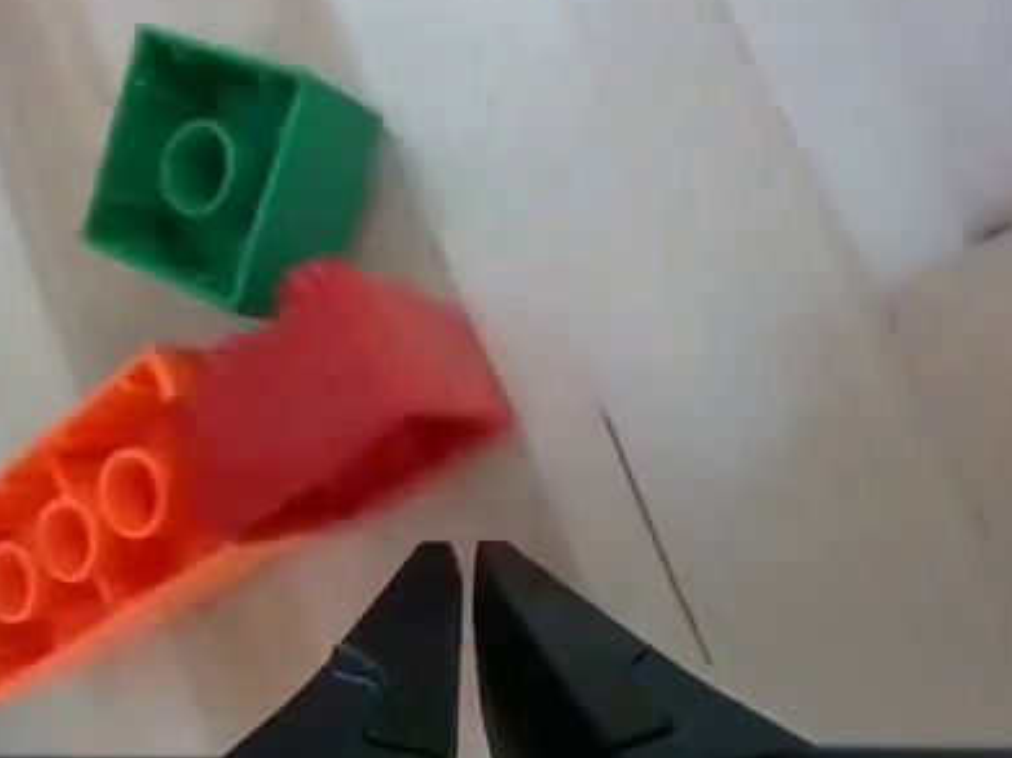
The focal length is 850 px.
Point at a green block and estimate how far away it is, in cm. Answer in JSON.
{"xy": [226, 169], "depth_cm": 12.3}
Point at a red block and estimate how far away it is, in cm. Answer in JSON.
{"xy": [348, 399], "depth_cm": 10.4}
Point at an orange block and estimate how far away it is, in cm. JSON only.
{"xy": [71, 536], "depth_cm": 13.4}
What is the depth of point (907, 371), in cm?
9.6
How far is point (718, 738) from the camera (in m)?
0.060
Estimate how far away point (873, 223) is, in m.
0.098
